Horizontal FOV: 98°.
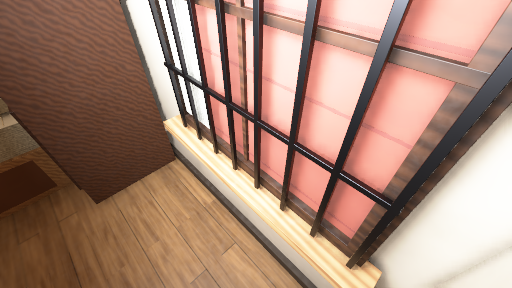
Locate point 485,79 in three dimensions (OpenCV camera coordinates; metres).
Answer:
(0.380, -0.107, 0.371)

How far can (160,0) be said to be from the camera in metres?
1.032

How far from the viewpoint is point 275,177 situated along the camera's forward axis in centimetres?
106.4

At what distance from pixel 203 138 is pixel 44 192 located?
71.21 inches

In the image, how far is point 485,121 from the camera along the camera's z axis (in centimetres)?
39.7

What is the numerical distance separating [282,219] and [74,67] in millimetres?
1599

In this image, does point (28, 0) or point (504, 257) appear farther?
point (28, 0)

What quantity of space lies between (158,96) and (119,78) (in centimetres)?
38.6

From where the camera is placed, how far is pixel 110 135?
5.998 ft

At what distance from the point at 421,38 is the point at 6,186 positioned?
2830 millimetres

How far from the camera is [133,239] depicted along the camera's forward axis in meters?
1.822

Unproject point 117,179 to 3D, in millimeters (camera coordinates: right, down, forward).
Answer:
(-1283, 329, 2076)

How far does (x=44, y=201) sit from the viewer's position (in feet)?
6.819

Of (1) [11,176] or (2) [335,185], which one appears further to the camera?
(1) [11,176]

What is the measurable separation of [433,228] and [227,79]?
0.838m

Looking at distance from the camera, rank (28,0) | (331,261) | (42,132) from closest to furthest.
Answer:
(331,261), (28,0), (42,132)

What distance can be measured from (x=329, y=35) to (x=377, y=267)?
94.0cm

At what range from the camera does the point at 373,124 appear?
1.879 feet

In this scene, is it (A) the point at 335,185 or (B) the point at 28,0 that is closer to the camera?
(A) the point at 335,185

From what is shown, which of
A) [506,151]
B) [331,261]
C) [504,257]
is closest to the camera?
[506,151]

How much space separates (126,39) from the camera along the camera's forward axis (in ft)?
5.157

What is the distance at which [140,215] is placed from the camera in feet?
6.484

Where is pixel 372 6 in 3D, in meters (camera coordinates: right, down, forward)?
(0.235, -0.277, 0.452)
